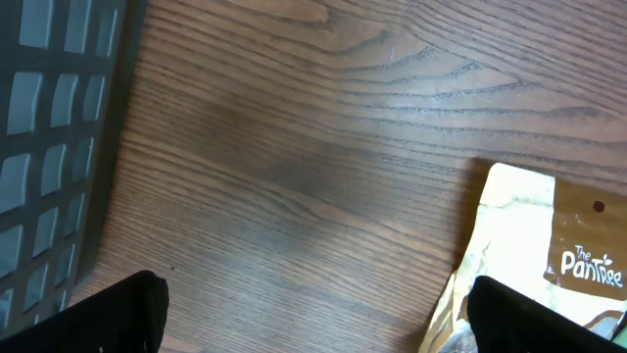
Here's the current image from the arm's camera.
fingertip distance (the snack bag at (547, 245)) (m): 0.176
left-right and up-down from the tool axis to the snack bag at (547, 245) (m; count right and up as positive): (0.144, -0.052)
